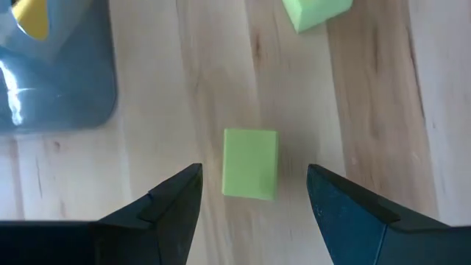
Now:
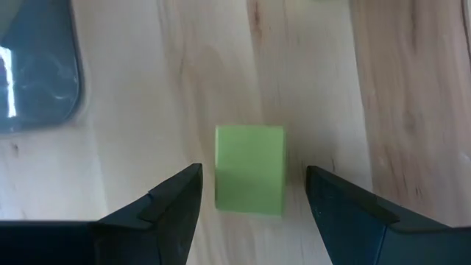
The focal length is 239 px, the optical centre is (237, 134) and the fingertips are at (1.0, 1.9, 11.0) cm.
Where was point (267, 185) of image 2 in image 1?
[263, 176]
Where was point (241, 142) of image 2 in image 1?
[244, 141]
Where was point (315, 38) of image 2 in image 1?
[302, 63]
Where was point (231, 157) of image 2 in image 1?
[236, 154]
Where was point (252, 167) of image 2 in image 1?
[251, 160]
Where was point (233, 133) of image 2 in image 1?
[238, 135]
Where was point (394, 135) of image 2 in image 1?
[362, 140]
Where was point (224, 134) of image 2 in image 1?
[230, 136]
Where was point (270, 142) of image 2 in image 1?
[266, 143]
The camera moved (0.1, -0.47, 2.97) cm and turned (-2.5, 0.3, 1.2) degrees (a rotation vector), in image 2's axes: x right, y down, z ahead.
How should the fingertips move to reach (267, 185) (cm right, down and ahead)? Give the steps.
Same point in image 1: (263, 176)
Lens distortion: small
With the camera's turn undone = (263, 176) rotated by (2.5, -0.3, -1.2) degrees = (262, 165)
Disparity in y = 165 − 185 = -20 px
Pixels from centre = 165 − 134 = 31 px
Depth = (focal length × move down − pixels from centre × move ahead) / disparity = (239 × (-0.47) − 31 × 2.97) / (-20) = (-112.33 − 92.07) / (-20) = -204.4 / (-20) = 10.2 cm
Right of the camera = (x − centre x) × depth / focal length = (267 − 237) × 10.2 / 239 = 1.3 cm
Down from the camera = (y − centre y) × depth / focal length = (185 − 134) × 10.2 / 239 = 2.2 cm
From the fingertips = (right, down, depth) − fingertips = (1.3, 2.2, 10.2) − (1.0, 1.9, 11.0) = (0.3, 0.3, -0.8) cm
Between the fingers? yes
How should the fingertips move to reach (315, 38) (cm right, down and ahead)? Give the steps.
Same point in image 1: (302, 63)
Lens distortion: small
With the camera's turn undone = (302, 63) rotated by (2.5, -0.3, -1.2) degrees = (300, 50)
Disparity in x = 300 − 315 = -15 px
Pixels from centre = 300 − 237 = 63 px
Depth = (focal length × move right − pixels from centre × move ahead) / disparity = (239 × 0.1 − 63 × 2.97) / (-15) = (23.9 − 187.11) / (-15) = -163.21 / (-15) = 10.9 cm
Right of the camera = (x − centre x) × depth / focal length = (315 − 237) × 10.9 / 239 = 3.6 cm
Down from the camera = (y − centre y) × depth / focal length = (38 − 134) × 10.9 / 239 = -4.4 cm
From the fingertips = (right, down, depth) − fingertips = (3.6, -4.4, 10.9) − (1.0, 1.9, 11.0) = (2.6, -6.3, -0.1) cm
Between the fingers? no
